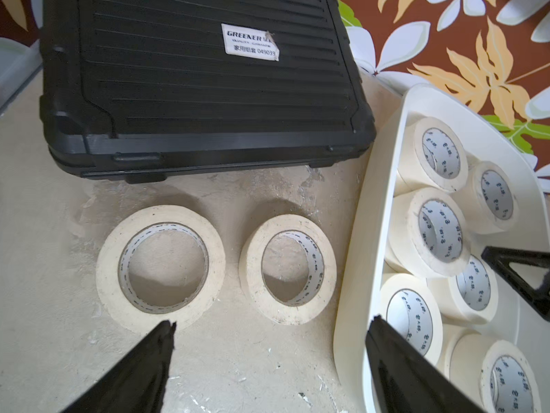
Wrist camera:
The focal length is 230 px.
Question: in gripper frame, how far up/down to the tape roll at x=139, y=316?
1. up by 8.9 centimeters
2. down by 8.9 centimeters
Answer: 2

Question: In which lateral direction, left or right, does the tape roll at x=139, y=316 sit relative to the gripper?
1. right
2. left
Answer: 2

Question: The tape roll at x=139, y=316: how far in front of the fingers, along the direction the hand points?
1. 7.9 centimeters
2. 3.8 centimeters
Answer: 1

